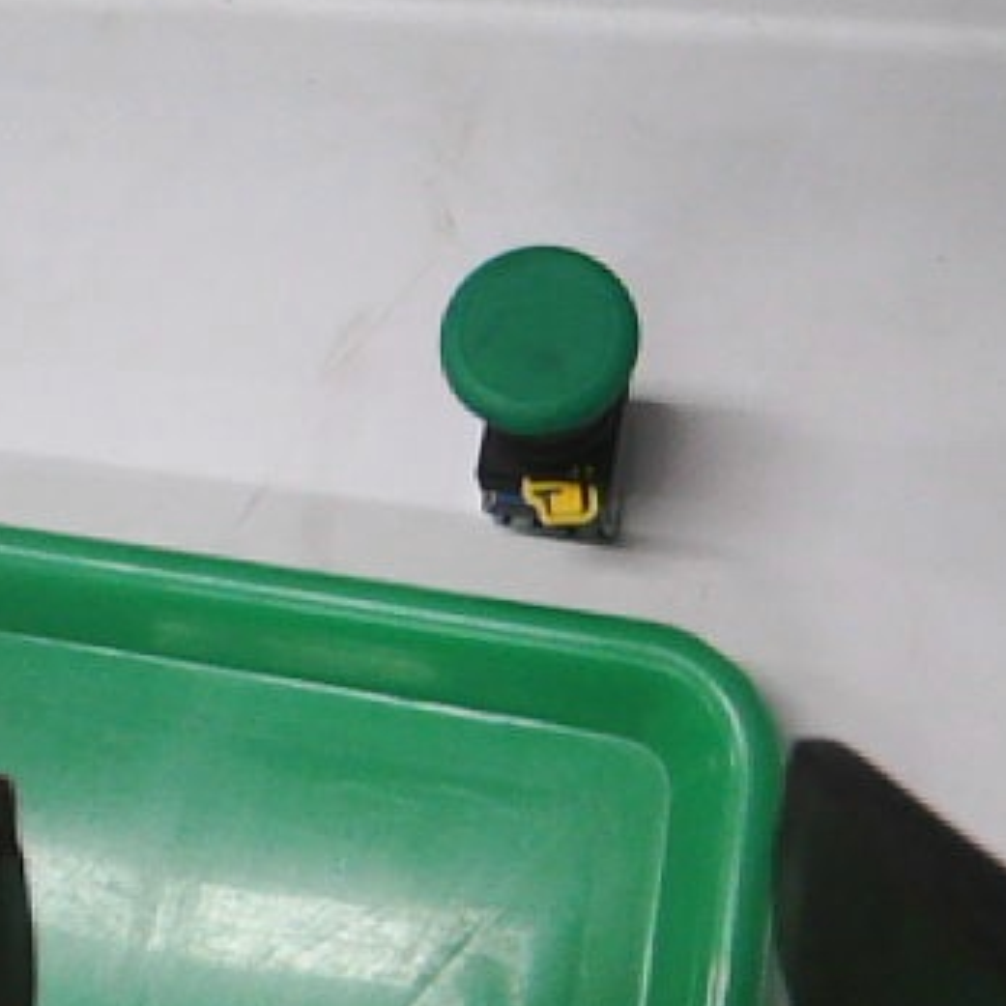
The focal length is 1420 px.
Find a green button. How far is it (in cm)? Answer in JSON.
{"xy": [540, 334], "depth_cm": 27.1}
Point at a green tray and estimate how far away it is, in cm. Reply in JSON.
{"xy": [398, 865], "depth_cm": 31.5}
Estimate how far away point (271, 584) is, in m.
0.32
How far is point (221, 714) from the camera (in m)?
0.33
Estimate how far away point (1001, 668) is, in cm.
30.9
